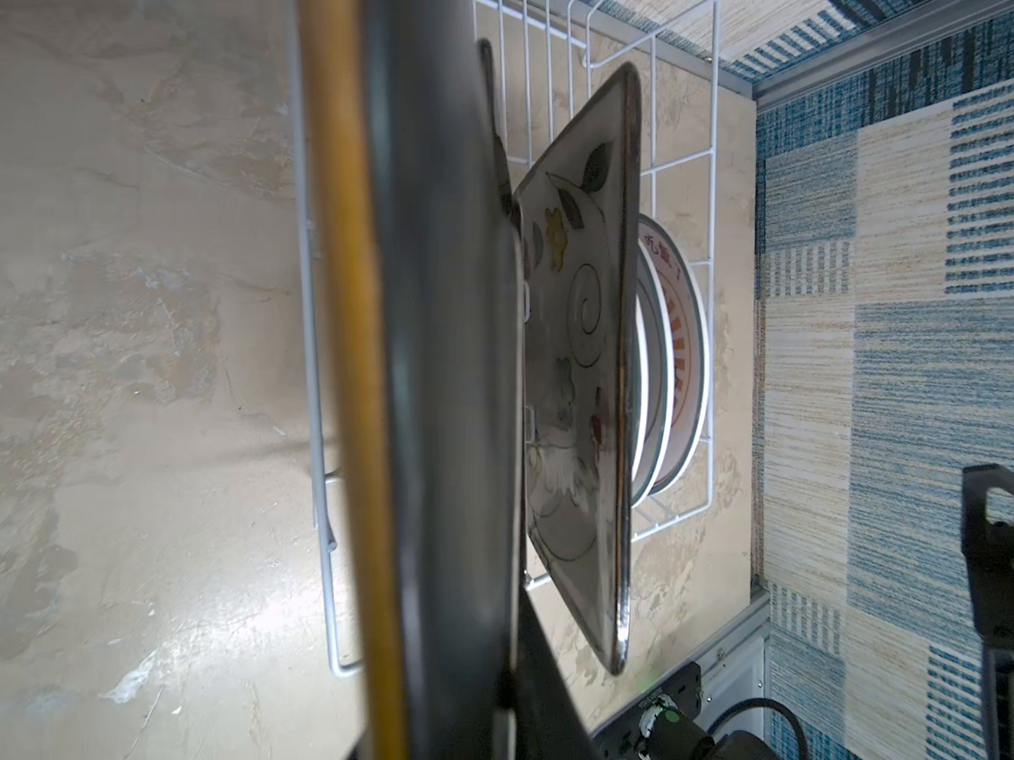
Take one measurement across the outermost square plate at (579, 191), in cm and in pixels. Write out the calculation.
Real span ≈ 21.0 cm
Opposite edges: (576, 620), (578, 113)
Span in the image = √((578 - 576)² + (620 - 113)²) = 507 px
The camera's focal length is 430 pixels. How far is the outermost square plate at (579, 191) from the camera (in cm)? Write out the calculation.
Depth = focal length · real span / span in the image = 430 · 21.0 / 507 = 17.8 cm
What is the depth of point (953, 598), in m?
0.52
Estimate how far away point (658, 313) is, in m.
0.23
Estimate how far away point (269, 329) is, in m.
0.29
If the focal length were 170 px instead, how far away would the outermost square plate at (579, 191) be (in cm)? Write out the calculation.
Depth = focal length · real span / span in the image = 170 · 21.0 / 507 = 7.0 cm
